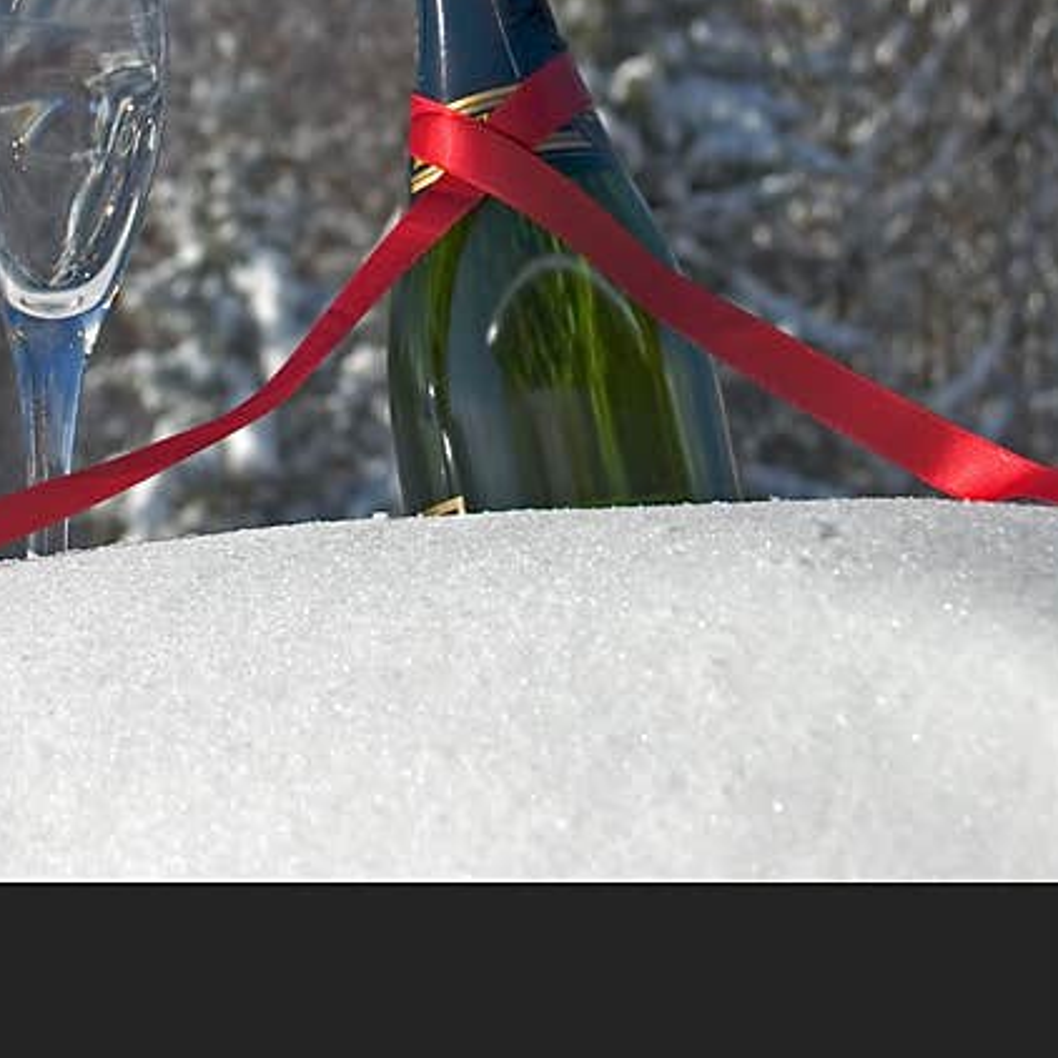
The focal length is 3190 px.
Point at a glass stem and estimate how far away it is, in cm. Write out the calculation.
Position in the image: (51, 402)
Opposite edges: (46, 552), (51, 322)
Size in pixels = √((51 - 46)² + (552 - 322)²) = 230 px
Actual size ≈ 6.1 cm
Distance = focal length × actual size / size in pixels = 3190 × 6.1 / 230 = 84.6 cm
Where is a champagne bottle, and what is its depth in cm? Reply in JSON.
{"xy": [497, 277], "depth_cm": 91.4}
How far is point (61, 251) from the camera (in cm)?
84.7
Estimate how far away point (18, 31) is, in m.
0.849
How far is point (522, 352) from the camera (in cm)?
90.4
